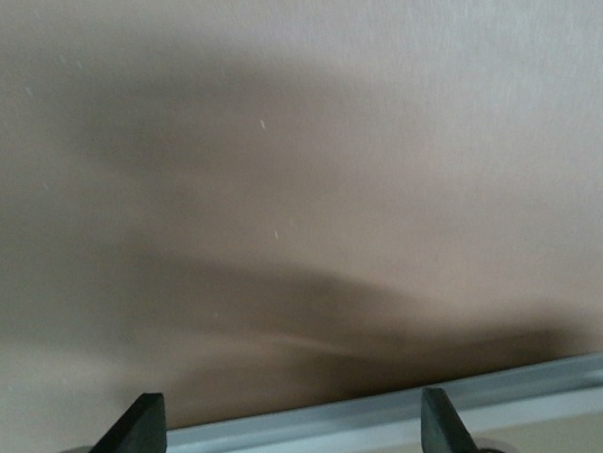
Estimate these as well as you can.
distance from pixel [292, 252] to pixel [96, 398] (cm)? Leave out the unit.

13.3

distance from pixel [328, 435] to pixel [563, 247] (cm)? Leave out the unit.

13.6

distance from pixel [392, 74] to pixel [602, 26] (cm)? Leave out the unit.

7.3

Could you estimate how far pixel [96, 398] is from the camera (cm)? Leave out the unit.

22.5

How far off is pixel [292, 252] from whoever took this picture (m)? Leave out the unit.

0.185

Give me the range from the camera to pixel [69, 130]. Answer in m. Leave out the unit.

0.169

